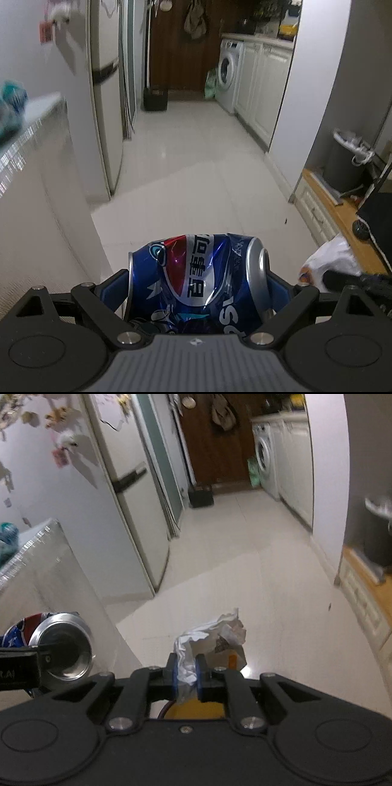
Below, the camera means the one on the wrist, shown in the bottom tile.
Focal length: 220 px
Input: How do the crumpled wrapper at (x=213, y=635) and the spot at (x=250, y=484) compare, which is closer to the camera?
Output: It looks like the crumpled wrapper at (x=213, y=635) is nearer.
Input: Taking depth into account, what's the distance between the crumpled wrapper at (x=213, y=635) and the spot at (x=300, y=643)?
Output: approx 0.906 meters
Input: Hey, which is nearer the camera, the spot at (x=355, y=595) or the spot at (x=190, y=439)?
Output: The spot at (x=355, y=595) is closest.
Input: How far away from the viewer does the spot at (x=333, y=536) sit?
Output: About 1.038 meters.
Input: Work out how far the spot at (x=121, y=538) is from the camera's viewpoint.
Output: About 1.083 meters.
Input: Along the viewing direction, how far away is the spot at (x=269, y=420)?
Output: Depth: 1.515 meters.
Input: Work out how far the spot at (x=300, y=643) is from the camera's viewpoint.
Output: 0.900 meters, roughly.
